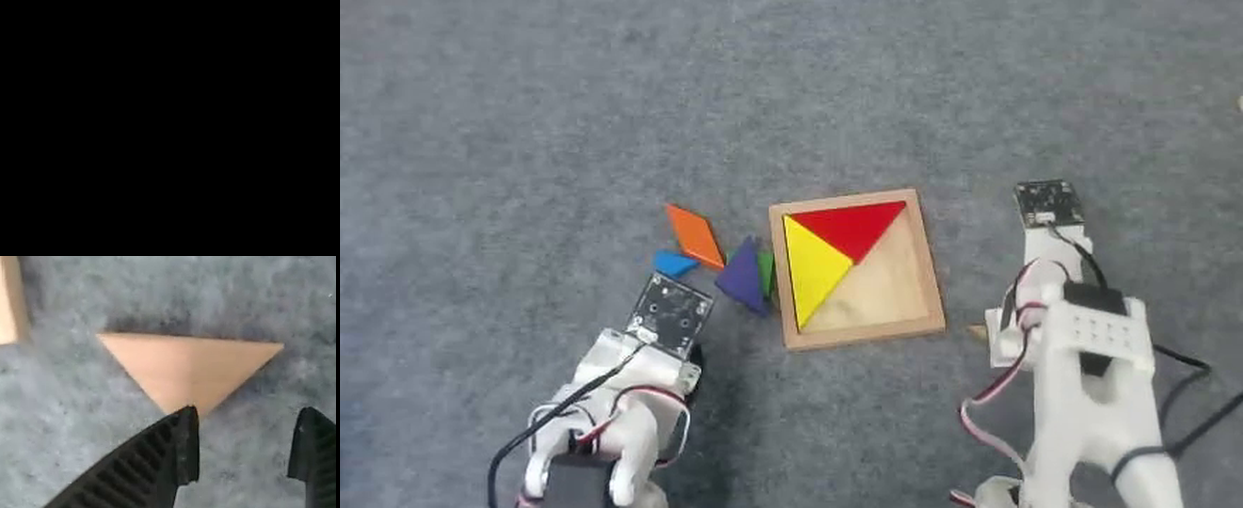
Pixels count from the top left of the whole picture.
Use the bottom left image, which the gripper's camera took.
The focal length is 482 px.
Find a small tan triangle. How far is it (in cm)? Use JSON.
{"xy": [191, 366], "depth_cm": 12.6}
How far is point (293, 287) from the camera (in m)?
0.130
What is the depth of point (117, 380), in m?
0.136
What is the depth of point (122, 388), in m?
0.136
